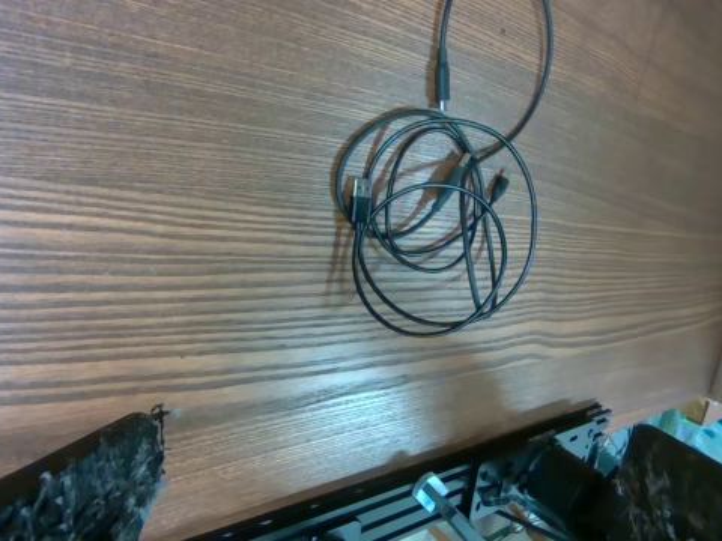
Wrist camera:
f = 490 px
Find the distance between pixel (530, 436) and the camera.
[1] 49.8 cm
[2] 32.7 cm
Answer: [1]
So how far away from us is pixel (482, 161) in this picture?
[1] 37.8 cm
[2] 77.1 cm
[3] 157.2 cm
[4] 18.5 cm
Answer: [1]
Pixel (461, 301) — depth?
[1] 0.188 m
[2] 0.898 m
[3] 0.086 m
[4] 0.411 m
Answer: [4]
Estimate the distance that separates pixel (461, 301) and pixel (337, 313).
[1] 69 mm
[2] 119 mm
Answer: [2]
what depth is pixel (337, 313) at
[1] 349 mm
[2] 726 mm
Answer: [1]
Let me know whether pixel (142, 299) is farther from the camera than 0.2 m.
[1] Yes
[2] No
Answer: [1]
